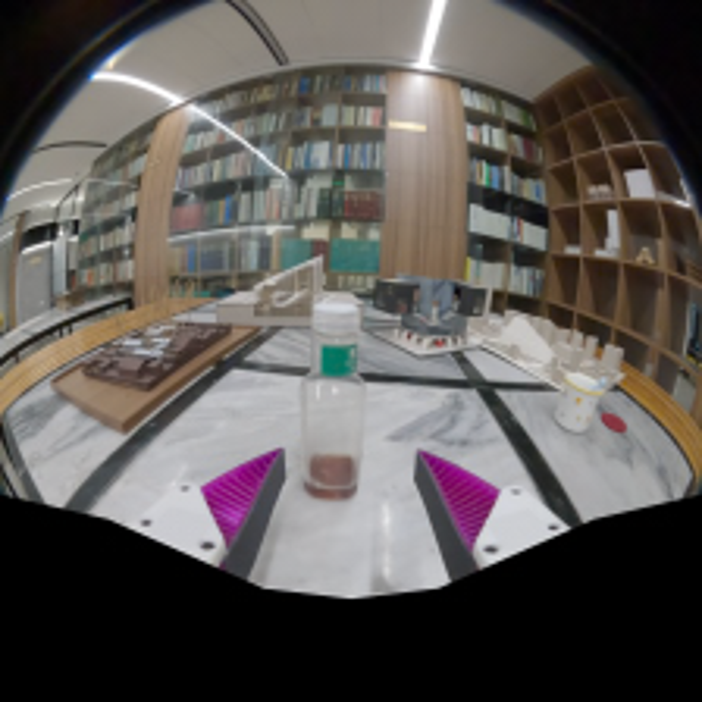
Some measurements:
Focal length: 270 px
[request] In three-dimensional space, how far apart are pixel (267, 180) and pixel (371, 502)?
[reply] Best guess: 2.661 m.
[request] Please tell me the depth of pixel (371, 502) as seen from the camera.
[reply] Pixel (371, 502) sits about 0.269 m away.
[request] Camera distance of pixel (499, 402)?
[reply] Approximately 0.496 m.
